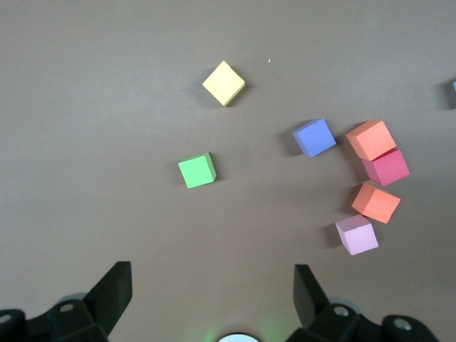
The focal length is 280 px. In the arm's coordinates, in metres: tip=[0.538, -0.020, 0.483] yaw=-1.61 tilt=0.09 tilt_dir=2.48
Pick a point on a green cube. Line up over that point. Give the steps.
Green cube: pixel (197, 167)
Where the gripper would land: (237, 166)
Gap right in the image ≈ -0.083 m
Gap up in the image ≈ 0.007 m
Image right, in the arm's axes = (cos(yaw), sin(yaw)) = (cos(-1.61), sin(-1.61)) = (-0.039, -0.999)
Image up, in the arm's axes = (-sin(yaw), cos(yaw)) = (0.999, -0.039)
Move = gap right * image right + gap up * image up = -0.083 * (-0.039, -0.999) + 0.007 * (0.999, -0.039) = (0.010, 0.083) m
Target = tip + move = (0.538, -0.020) + (0.010, 0.083) = (0.548, 0.063) m
Length of the move = sqrt(0.010^2 + 0.083^2) = 0.084 m
Lined up already (within 0.02 m)? 0.084 >= 0.02, so no
